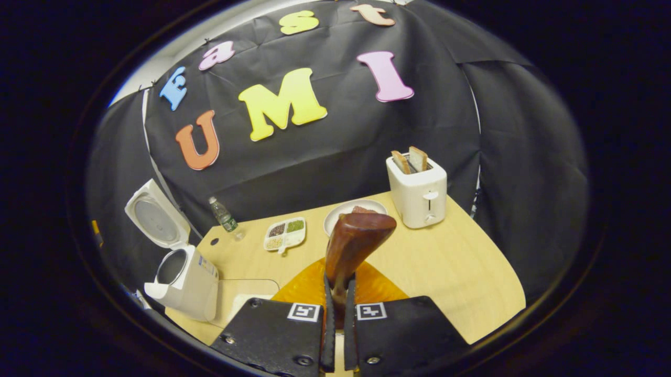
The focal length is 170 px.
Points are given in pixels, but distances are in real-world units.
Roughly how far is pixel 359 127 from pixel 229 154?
607 millimetres

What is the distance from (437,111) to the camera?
589 millimetres

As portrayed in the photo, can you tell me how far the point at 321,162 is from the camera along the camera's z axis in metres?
0.695

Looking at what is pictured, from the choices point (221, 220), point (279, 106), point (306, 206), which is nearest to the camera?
point (221, 220)

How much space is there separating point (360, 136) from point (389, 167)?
250mm

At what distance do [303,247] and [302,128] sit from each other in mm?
521

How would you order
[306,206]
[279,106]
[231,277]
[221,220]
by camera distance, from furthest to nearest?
[306,206]
[279,106]
[221,220]
[231,277]

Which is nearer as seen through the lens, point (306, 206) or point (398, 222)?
point (398, 222)

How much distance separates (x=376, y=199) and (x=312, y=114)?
464 mm

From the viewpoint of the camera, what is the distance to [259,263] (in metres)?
0.448

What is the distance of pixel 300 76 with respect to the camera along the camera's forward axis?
1.815ft

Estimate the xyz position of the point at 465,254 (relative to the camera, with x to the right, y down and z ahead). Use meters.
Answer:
(0.303, 0.169, 0.279)

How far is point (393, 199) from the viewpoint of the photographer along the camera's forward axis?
1.762ft

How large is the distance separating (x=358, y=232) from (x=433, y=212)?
1.250 ft

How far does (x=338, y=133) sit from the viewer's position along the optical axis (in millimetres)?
651

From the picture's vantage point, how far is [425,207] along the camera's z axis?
368mm

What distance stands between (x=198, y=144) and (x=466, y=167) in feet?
4.689

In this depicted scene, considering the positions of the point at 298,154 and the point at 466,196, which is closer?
the point at 298,154

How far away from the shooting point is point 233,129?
2.037ft

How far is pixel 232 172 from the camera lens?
694 millimetres

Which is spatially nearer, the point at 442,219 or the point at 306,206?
the point at 442,219

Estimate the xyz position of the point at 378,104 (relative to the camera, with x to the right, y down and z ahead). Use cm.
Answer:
(17.1, -40.2, 59.4)

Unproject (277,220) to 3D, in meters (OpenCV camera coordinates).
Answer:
(-0.250, 0.141, 0.671)
